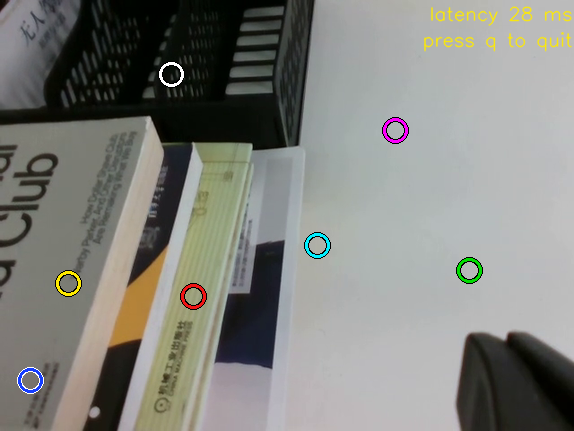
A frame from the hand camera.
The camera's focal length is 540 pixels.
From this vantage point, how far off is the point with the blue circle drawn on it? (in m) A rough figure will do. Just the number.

0.21

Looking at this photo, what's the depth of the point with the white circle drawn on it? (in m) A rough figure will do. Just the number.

0.40

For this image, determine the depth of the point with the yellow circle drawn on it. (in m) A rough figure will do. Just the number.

0.24

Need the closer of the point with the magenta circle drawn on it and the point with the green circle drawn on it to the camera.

point with the green circle drawn on it

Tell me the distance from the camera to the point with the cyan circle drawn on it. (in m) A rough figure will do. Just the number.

0.39

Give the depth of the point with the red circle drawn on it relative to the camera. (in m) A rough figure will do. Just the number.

0.27

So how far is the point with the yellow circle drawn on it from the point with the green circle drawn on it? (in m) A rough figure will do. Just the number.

0.25

